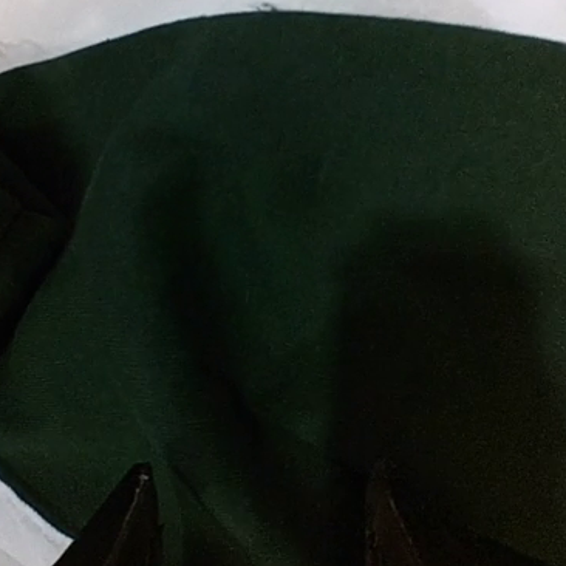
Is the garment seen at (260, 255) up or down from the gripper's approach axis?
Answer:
up
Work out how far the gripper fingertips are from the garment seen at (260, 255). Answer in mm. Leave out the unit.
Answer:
46
